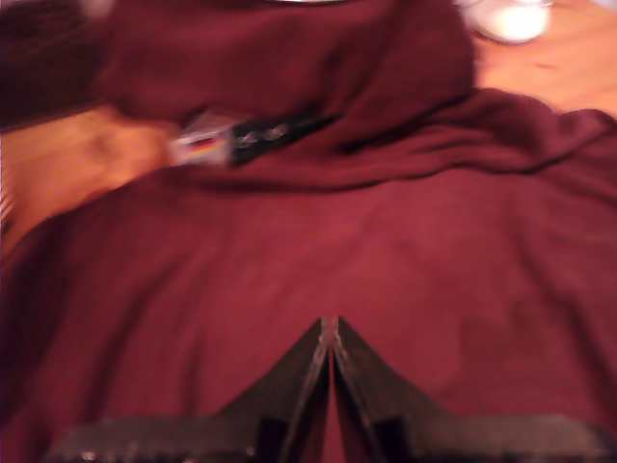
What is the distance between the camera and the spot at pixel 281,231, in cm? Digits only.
35.9
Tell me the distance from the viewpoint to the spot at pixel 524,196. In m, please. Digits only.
0.390
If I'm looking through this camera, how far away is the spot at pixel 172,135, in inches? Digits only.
15.6
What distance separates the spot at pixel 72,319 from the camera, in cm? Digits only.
30.5
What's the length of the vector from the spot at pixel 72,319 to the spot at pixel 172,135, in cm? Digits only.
17.9
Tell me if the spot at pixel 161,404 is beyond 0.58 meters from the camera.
nope
